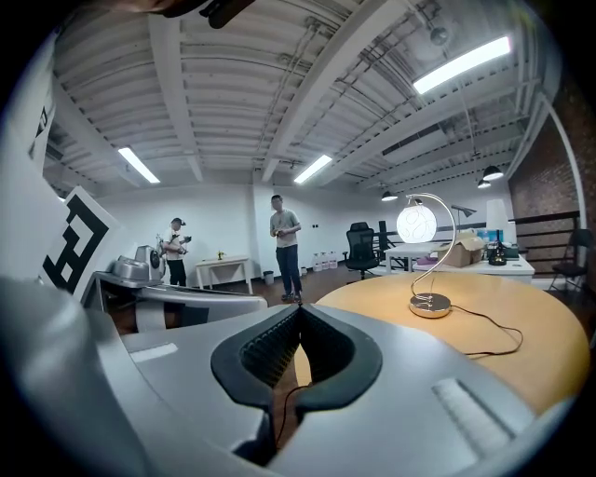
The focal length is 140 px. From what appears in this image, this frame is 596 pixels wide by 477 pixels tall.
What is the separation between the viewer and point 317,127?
7.110 feet

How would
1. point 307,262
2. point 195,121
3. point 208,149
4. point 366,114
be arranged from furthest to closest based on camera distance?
point 307,262 > point 208,149 > point 366,114 > point 195,121

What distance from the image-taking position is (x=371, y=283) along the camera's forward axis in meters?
0.73

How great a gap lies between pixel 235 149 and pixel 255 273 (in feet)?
9.88

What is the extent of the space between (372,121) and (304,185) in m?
2.61

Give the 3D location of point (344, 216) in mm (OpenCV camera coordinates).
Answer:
(1570, -639, 4804)

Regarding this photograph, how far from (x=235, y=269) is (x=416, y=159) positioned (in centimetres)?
577.4

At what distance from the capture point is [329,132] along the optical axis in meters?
2.33

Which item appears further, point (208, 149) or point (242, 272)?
point (242, 272)

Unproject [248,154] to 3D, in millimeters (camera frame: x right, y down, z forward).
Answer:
(-943, -1477, 2287)

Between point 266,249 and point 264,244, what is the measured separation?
131 mm

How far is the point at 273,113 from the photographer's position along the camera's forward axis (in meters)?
1.75

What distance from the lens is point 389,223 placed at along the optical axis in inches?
223.70

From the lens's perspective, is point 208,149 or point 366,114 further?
point 208,149

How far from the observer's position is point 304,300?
2.22m

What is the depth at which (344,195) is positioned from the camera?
4.88m

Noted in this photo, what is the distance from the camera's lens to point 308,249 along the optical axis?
4.17m

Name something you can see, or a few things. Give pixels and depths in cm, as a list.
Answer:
- globe [416, 224]: 35.4 cm
